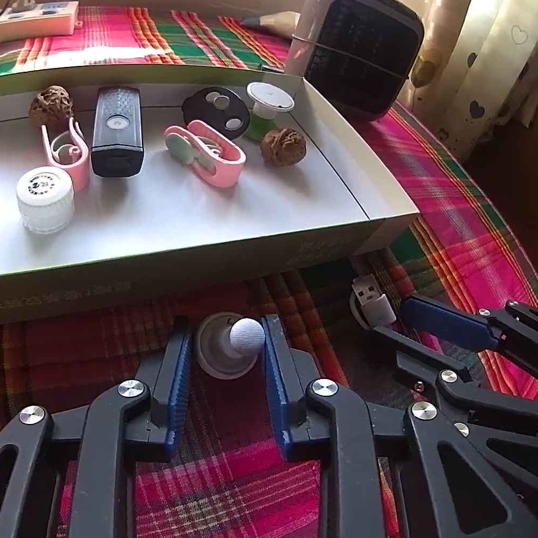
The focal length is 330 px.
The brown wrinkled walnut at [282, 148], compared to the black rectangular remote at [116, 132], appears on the right side in the image.
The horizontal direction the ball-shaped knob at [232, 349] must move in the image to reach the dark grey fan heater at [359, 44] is right.
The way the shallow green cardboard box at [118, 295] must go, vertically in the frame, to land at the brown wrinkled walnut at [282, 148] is up.
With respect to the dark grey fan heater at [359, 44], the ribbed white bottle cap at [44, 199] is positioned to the left in the frame.
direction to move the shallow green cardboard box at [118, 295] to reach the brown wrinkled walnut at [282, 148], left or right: right
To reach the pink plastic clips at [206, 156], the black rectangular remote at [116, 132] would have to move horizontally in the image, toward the right.
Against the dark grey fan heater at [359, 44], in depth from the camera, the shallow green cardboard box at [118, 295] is closer.
